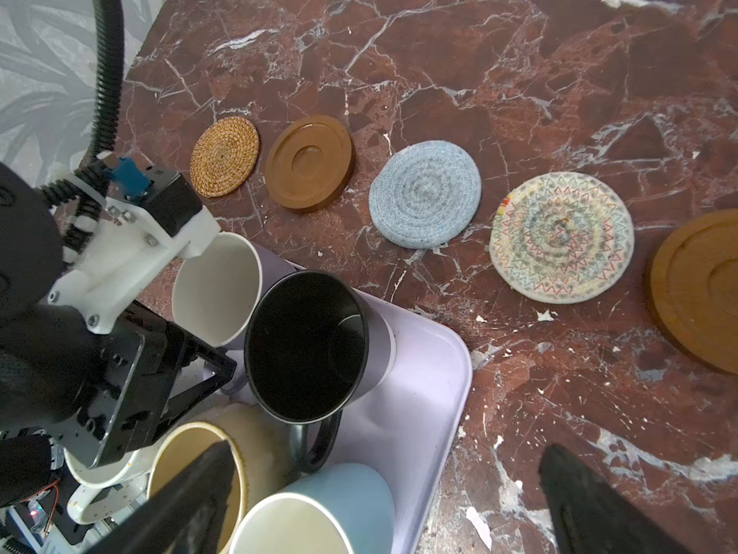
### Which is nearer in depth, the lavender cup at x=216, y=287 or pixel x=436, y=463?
pixel x=436, y=463

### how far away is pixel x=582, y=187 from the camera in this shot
25.2 centimeters

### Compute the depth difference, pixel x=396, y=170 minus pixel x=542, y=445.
8.8 centimeters

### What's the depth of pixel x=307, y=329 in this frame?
26.4 centimeters

